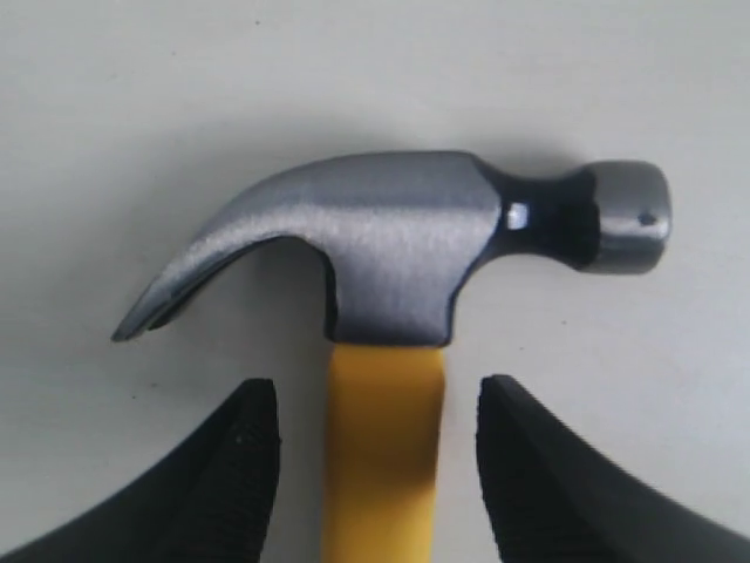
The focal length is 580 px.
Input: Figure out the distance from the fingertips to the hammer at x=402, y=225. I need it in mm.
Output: 43 millimetres.
